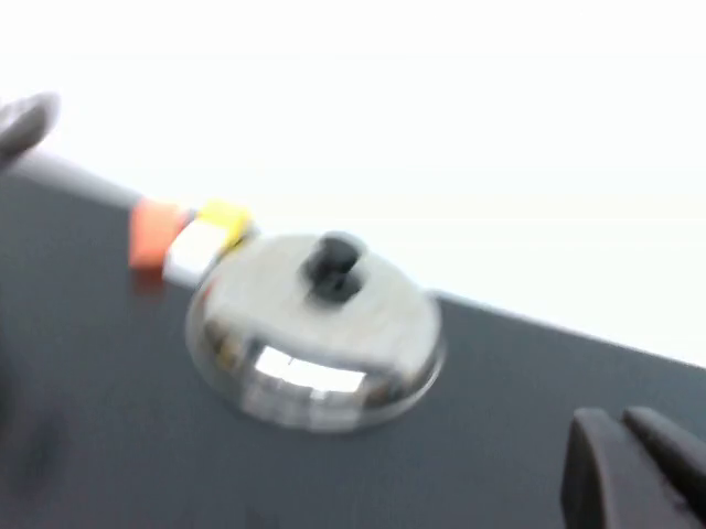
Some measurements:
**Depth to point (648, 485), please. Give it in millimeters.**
89 mm

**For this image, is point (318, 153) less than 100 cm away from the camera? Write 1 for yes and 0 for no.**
1

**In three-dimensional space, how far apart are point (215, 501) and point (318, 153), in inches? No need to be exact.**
14 in

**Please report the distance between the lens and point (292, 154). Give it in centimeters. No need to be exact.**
64 cm

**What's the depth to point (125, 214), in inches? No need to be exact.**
24 in

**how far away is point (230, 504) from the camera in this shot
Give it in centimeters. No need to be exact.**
40 cm

